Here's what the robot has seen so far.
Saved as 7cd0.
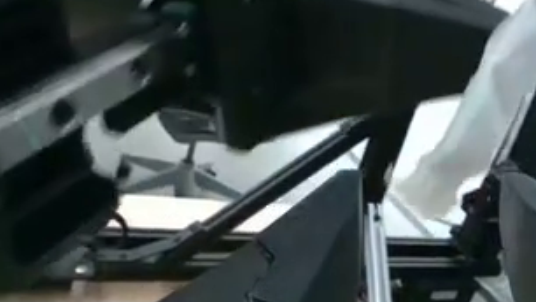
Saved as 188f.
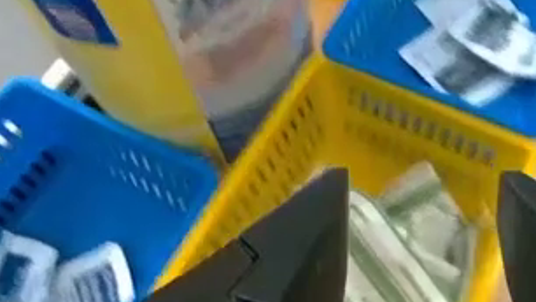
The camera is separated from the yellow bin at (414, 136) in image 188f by 264 mm.
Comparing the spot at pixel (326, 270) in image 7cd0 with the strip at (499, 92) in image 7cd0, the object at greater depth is the strip at (499, 92) in image 7cd0.
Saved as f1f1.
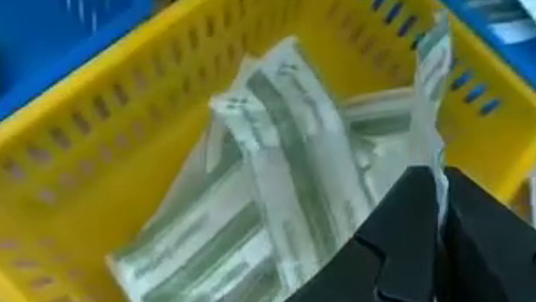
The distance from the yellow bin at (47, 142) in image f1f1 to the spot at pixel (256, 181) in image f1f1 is 60 mm.
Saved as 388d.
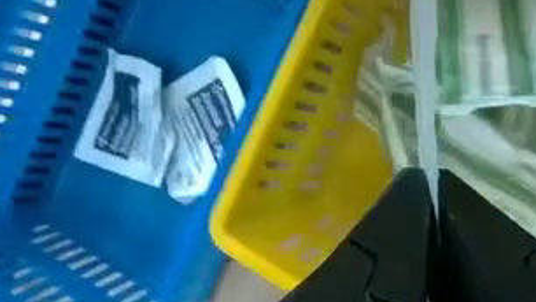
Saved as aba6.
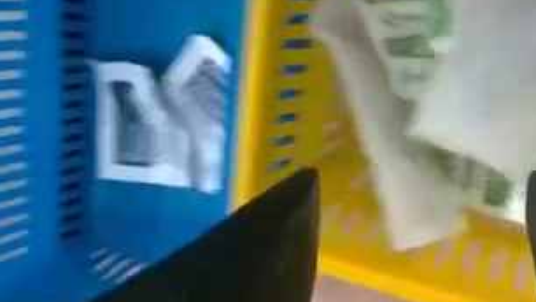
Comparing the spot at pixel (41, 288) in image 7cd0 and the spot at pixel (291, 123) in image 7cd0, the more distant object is the spot at pixel (41, 288) in image 7cd0.
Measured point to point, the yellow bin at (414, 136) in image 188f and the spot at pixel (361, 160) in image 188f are 38 mm apart.
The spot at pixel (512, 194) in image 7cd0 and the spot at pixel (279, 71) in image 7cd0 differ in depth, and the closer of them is the spot at pixel (512, 194) in image 7cd0.
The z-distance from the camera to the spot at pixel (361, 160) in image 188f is 293 mm.
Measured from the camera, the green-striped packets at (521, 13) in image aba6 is 111 mm away.
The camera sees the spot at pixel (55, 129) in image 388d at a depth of 264 mm.
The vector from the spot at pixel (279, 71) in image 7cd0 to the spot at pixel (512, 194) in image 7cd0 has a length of 73 mm.
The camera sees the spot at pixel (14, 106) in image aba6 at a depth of 230 mm.
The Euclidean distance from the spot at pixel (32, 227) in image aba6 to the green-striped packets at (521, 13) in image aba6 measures 209 mm.
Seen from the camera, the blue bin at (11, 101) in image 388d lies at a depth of 244 mm.
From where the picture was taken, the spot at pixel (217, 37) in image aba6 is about 215 mm away.
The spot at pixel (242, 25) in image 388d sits 237 mm from the camera.
